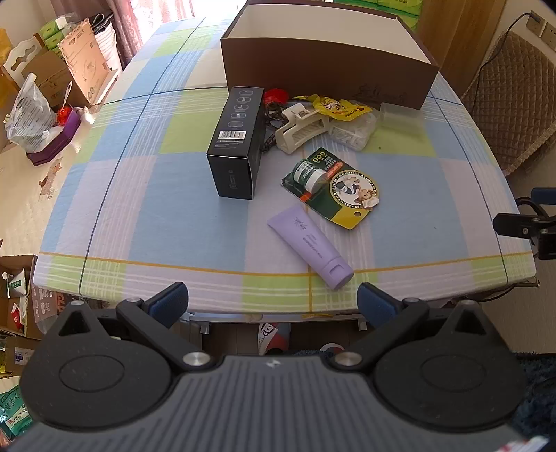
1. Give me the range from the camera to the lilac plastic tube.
26.4 cm
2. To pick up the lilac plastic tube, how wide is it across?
3.5 cm
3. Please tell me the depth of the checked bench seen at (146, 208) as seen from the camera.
31.5 cm
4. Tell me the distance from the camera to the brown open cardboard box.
33.4 cm
